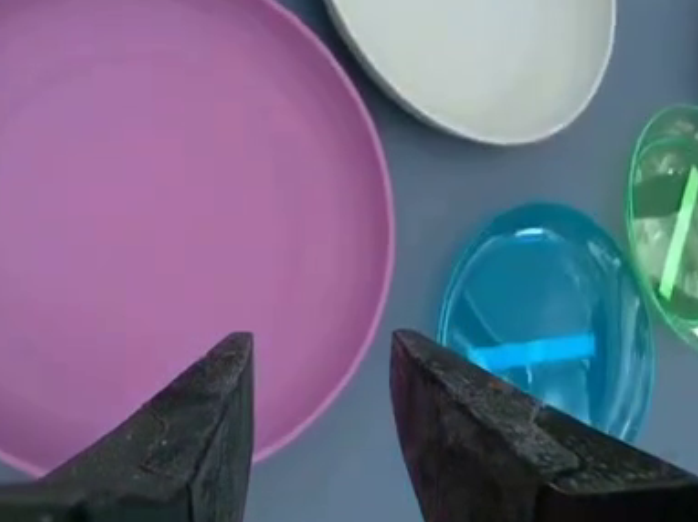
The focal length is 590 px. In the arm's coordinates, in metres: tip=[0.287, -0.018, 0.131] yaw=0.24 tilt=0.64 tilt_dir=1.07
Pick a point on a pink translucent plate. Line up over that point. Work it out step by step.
Pink translucent plate: pixel (116, 198)
Spot straight below the gripper: (158, 341)
Offset right in the picture ≈ -0.017 m
Offset up in the picture ≈ 0.052 m
Picture right, in the arm's axes = (cos(yaw), sin(yaw)) = (cos(0.24), sin(0.24)) = (0.971, 0.238)
Picture up, in the arm's axes = (-sin(yaw), cos(yaw)) = (-0.238, 0.971)
Move = offset right · picture right + offset up · picture up = -0.017 · (0.971, 0.238) + 0.052 · (-0.238, 0.971) = (-0.029, 0.046) m
Target = tip + move = (0.287, -0.018) + (-0.029, 0.046) = (0.258, 0.028) m
Length of the move = √((-0.029)² + 0.046²) = 0.054 m
Lined up before the move (within 0.02 m)? 0.054 ≥ 0.02, so no
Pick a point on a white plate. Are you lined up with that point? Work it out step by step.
White plate: pixel (474, 8)
Spot straight below the gripper: (158, 341)
Offset right in the picture ≈ 0.157 m
Offset up in the picture ≈ 0.165 m
Picture right, in the arm's axes = (cos(yaw), sin(yaw)) = (cos(0.24), sin(0.24)) = (0.971, 0.238)
Picture up, in the arm's axes = (-sin(yaw), cos(yaw)) = (-0.238, 0.971)
Move = offset right · picture right + offset up · picture up = 0.157 · (0.971, 0.238) + 0.165 · (-0.238, 0.971) = (0.113, 0.198) m
Target = tip + move = (0.287, -0.018) + (0.113, 0.198) = (0.400, 0.180) m
Length of the move = √(0.113² + 0.198²) = 0.228 m
Lined up (within 0.02 m)? 0.228 ≥ 0.02, so no
